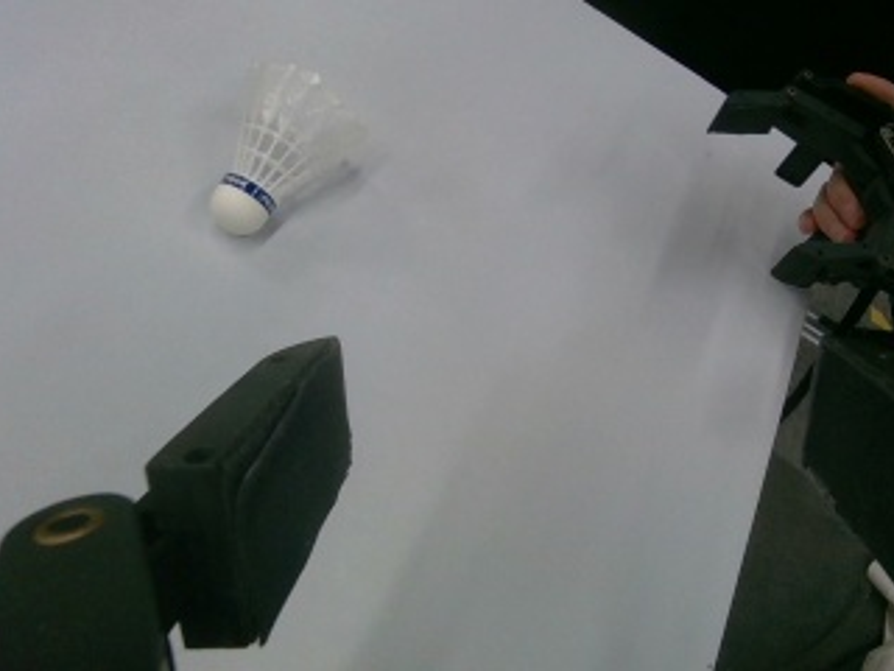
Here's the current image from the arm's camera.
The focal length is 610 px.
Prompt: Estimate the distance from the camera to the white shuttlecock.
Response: About 11.2 inches from the camera.

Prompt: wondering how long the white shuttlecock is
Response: It's about 2.7 inches long.

